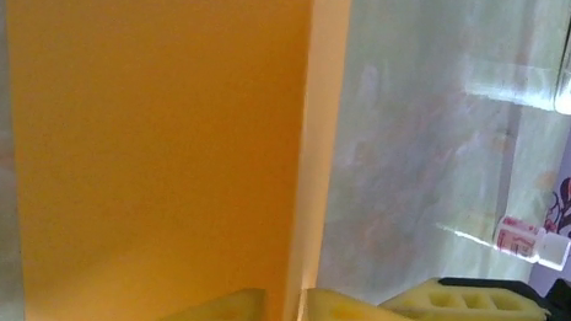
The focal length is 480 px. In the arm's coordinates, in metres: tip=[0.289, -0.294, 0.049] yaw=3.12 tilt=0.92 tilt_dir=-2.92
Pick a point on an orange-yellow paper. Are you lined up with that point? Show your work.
Orange-yellow paper: pixel (173, 174)
Where the gripper would land if lowered vertically: (184, 233)
Gap right in the image ≈ -0.001 m
Gap up in the image ≈ 0.015 m
Image right, in the arm's axes = (cos(yaw), sin(yaw)) = (cos(3.12), sin(3.12)) = (-1.000, 0.022)
Image up, in the arm's axes = (-sin(yaw), cos(yaw)) = (-0.022, -1.000)
Move = gap right × image right + gap up × image up = -0.001 × (-1.000, 0.022) + 0.015 × (-0.022, -1.000) = (0.001, -0.015) m
New position = tip + move = (0.289, -0.294) + (0.001, -0.015) = (0.290, -0.309) m
Length of the move = √(0.001² + (-0.015)²) = 0.015 m
Lined up (within 0.02 m)? 0.015 < 0.02, so yes
